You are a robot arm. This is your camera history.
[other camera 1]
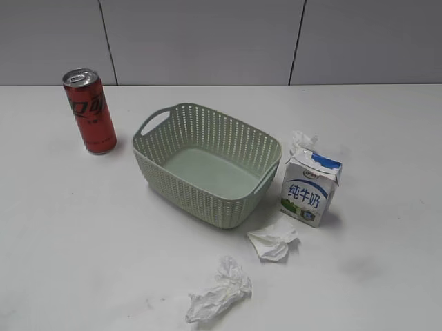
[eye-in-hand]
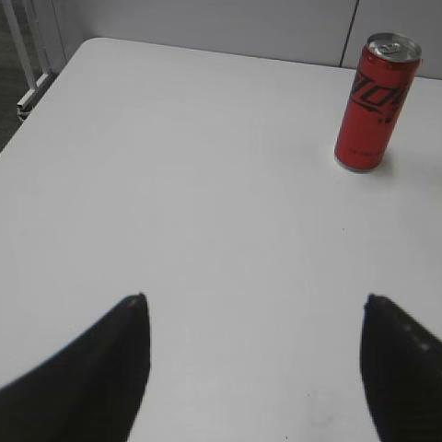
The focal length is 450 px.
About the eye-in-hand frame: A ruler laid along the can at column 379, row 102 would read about 149 mm.
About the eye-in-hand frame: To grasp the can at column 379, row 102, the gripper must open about 55 mm.
